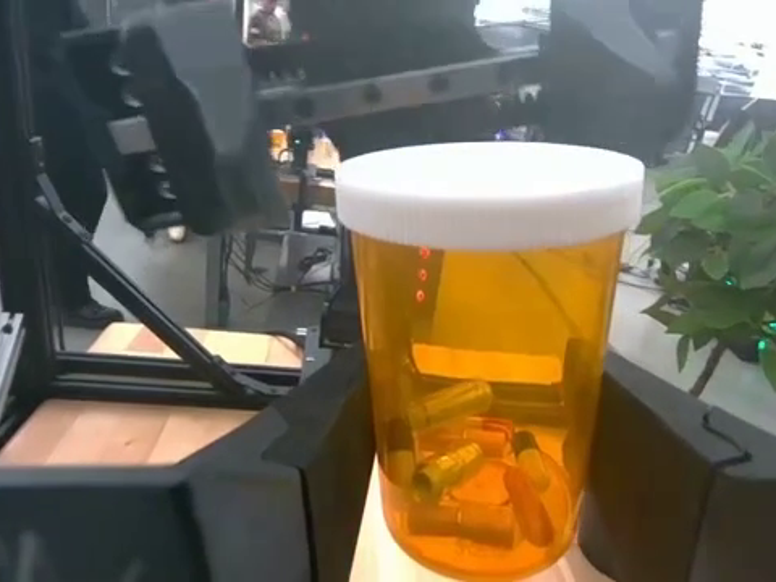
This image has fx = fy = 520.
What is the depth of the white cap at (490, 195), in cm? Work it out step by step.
Physical size ~ 4.3 cm
Opposite edges: (335, 195), (641, 195)
Size in the image = 641 - 335 = 306 px
Distance from the camera = focal length * physical size / size in the image = 520 * 4.3 / 306 = 7.3 cm
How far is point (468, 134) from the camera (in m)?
0.178
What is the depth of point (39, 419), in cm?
57.1
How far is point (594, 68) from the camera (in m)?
0.147
